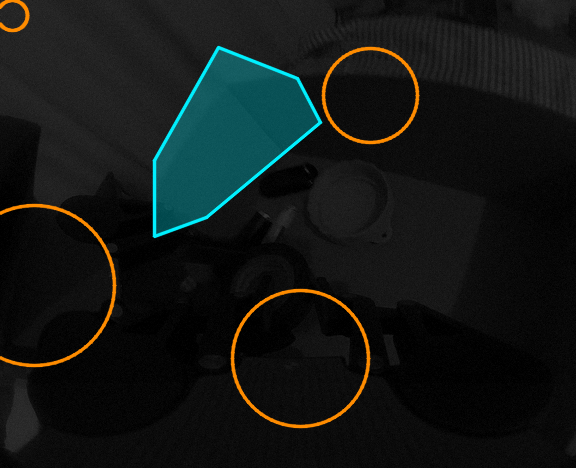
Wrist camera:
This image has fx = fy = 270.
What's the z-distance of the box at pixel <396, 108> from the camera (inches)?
6.5 inches

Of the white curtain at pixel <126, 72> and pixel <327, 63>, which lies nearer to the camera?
Pixel <327, 63>

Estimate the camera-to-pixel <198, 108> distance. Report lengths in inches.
43.7 inches

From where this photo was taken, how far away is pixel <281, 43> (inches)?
45.8 inches

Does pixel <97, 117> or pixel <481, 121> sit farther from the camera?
Pixel <97, 117>

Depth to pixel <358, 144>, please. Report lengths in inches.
8.9 inches

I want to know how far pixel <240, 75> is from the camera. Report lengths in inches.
45.1 inches

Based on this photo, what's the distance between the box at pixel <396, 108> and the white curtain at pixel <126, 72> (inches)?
43.2 inches

